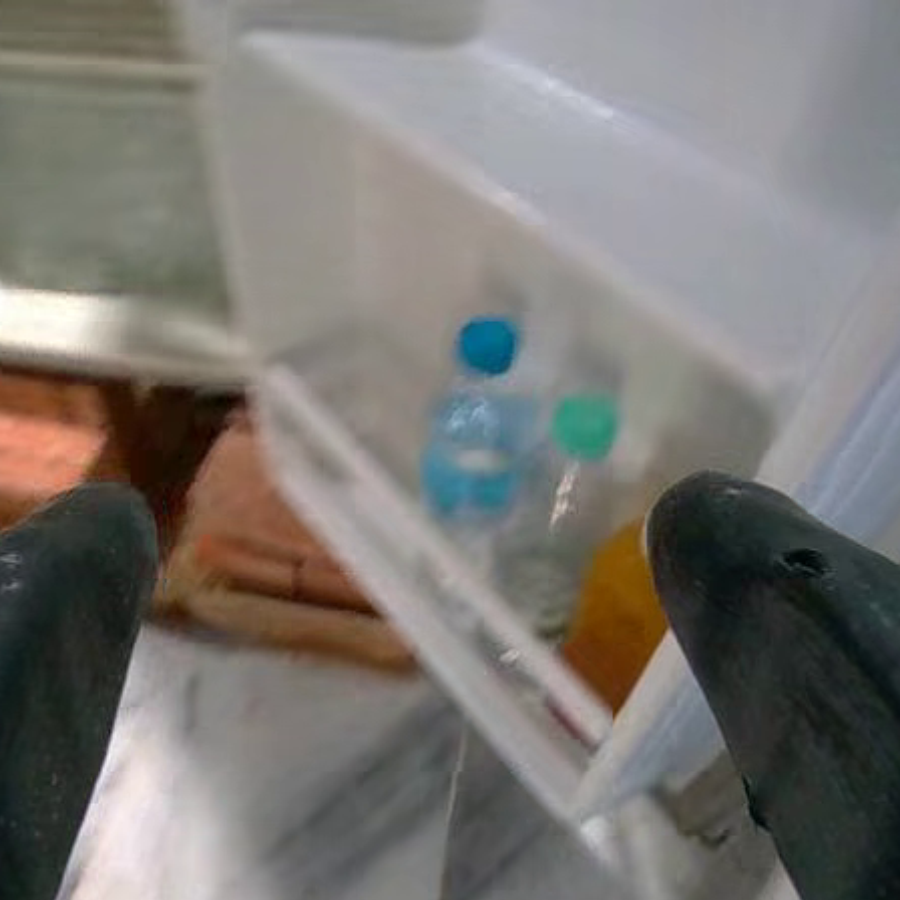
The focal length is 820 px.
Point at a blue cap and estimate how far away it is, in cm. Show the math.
Position in the image: (487, 340)
Edge pixels: (457, 345), (517, 345)
Apparent size = 517 − 457 = 60 px
True size ≈ 3.0 cm
Depth = focal length × true size / apparent size = 820 × 3.0 / 60 = 41.0 cm
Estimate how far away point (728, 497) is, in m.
0.091
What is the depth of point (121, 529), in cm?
8.9
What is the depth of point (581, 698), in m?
0.405
